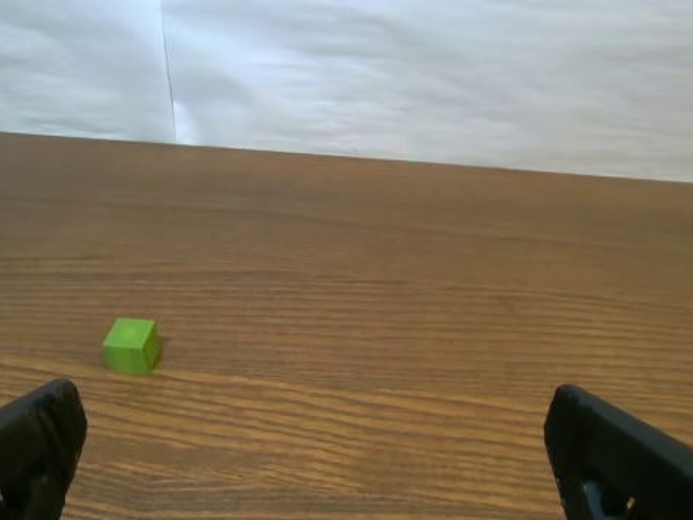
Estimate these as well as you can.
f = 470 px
Operator: which one is more distant the spot at (644, 387) or the spot at (243, 436)
Robot: The spot at (644, 387).
Operator: The spot at (114, 159) to the spot at (243, 436), how far?
Robot: Approx. 447mm.
Operator: Which would the camera see as farther away: the spot at (374, 455) or the spot at (316, 198)?
Robot: The spot at (316, 198).
Operator: farther from camera: the spot at (526, 438) or the spot at (114, 159)?
Robot: The spot at (114, 159).
Operator: The spot at (90, 321) is less than 800mm from camera, true? Return a boolean.
Robot: True
Operator: The spot at (90, 321) and the spot at (644, 387): distance?
Robot: Approx. 410mm.
